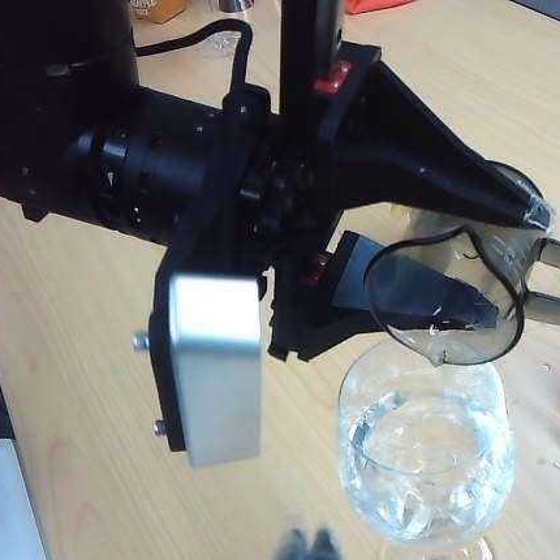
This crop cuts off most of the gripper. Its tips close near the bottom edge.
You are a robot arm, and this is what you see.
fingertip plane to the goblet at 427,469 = 11 centimeters
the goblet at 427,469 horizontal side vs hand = Right
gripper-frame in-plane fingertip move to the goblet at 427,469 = 3 centimeters right / 10 centimeters down
